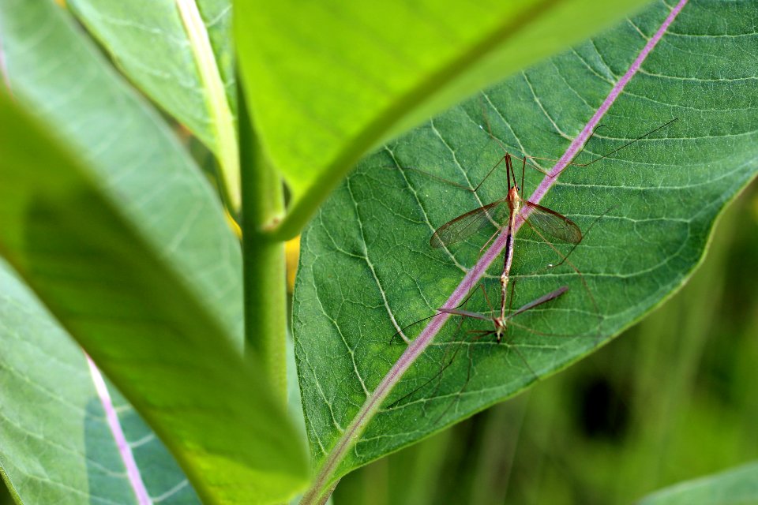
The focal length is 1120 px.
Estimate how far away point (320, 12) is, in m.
0.157
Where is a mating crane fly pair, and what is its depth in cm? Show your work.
Position in the image: (509, 219)
Opposite edges: (417, 321), (675, 117)
Apparent size = √((675 − 417)² + (321 − 117)²) = 329 px
Physical size ≈ 6.5 cm
Depth = focal length × physical size ÷ apparent size = 1120 × 6.5 ÷ 329 = 22.1 cm
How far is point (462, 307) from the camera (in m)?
0.213
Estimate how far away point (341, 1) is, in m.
0.155
